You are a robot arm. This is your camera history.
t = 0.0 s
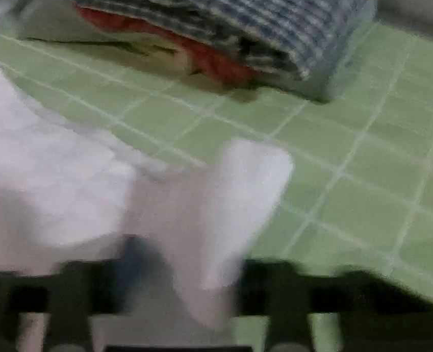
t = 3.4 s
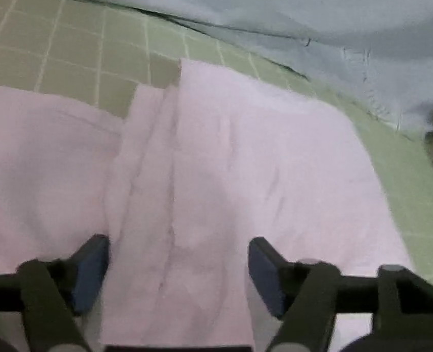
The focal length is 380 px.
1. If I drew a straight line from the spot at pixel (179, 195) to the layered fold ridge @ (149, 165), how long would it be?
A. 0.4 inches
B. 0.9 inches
B. 0.9 inches
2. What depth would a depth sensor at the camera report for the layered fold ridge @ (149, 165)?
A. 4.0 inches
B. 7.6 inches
B. 7.6 inches
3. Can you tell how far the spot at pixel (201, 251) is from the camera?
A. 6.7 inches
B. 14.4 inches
A. 6.7 inches
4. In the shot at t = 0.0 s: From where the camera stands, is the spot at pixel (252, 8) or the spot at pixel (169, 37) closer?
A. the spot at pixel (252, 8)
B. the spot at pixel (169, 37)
A. the spot at pixel (252, 8)
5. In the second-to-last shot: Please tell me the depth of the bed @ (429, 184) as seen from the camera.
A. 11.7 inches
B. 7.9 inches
B. 7.9 inches
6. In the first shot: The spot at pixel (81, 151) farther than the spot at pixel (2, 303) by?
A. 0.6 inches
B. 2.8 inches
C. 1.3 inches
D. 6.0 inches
D. 6.0 inches
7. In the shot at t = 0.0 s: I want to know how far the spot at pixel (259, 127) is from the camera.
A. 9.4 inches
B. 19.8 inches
A. 9.4 inches
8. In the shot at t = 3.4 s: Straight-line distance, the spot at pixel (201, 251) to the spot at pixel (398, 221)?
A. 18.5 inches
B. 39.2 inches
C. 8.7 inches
C. 8.7 inches
